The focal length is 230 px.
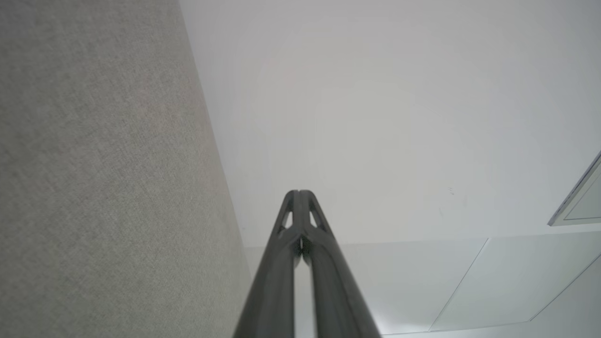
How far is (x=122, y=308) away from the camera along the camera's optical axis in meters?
0.183

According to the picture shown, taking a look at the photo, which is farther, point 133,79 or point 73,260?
point 133,79

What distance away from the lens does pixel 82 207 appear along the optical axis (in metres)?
0.149

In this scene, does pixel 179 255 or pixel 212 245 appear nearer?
pixel 179 255

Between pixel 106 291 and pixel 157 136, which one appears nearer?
pixel 106 291

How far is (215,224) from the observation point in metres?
0.385

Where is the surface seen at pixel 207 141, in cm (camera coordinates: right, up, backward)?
(-15.2, 4.4, -37.6)

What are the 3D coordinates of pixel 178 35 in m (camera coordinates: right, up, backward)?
(-0.159, 0.173, -0.290)

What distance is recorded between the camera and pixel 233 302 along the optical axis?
468mm

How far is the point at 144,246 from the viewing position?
0.207 m

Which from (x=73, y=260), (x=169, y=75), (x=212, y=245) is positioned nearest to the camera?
(x=73, y=260)

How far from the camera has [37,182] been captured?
0.122 meters

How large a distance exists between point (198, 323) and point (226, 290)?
11.7 centimetres

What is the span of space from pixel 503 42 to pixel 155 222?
643mm

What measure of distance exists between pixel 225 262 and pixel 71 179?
32.6 cm

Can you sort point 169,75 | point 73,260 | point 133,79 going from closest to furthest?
1. point 73,260
2. point 133,79
3. point 169,75

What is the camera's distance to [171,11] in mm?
278

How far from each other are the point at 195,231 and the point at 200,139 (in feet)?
0.429

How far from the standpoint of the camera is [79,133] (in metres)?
0.146

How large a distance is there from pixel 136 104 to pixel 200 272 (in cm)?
23.3

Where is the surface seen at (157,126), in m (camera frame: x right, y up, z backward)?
(-0.146, 0.043, -0.231)

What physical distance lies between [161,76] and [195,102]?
3.46 inches

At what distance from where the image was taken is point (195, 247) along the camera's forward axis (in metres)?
0.303
